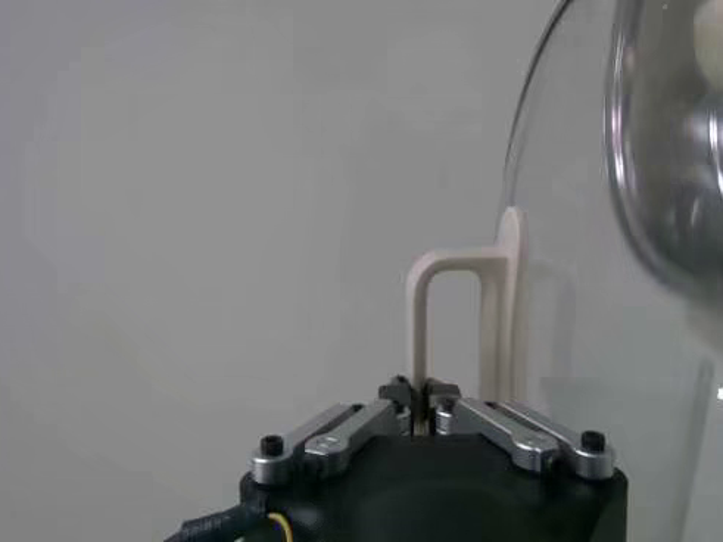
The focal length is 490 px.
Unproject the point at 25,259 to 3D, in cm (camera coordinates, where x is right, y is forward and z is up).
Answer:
(-40.1, 60.2, 1.3)

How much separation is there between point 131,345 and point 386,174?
37.1cm

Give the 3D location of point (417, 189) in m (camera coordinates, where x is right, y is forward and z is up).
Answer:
(0.062, 0.529, 0.089)

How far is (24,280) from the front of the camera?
0.606 meters

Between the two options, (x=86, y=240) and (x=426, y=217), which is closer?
(x=426, y=217)

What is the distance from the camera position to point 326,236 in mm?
551

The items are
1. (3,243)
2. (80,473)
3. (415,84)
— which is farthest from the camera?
(80,473)

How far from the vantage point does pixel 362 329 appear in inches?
22.33

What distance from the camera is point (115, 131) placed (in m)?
0.561

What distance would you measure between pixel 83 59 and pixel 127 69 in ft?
0.170

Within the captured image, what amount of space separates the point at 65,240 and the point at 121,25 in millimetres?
252

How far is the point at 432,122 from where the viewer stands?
514 mm

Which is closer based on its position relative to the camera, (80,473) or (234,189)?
(234,189)

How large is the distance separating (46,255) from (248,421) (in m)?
0.312

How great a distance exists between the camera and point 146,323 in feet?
1.958

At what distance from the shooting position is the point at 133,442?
0.630m

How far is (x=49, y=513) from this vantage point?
26.09 inches

